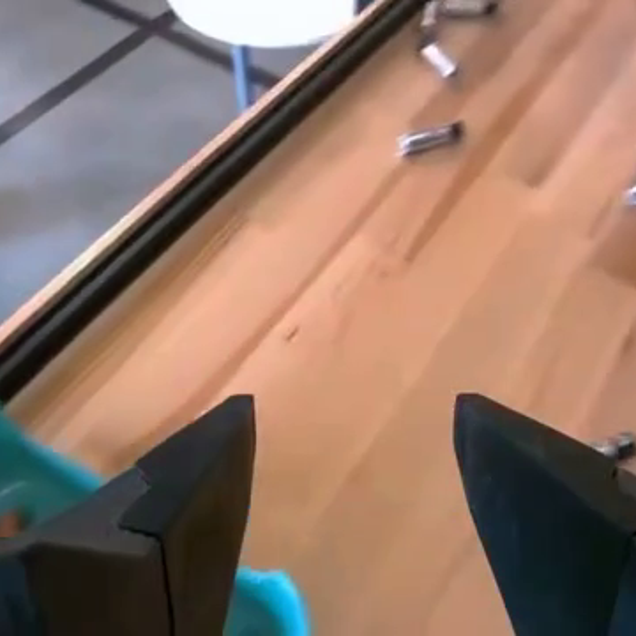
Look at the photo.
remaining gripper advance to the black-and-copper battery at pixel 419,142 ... 13.8 in.
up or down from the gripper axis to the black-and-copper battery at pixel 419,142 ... Up.
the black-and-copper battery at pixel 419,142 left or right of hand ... Right.
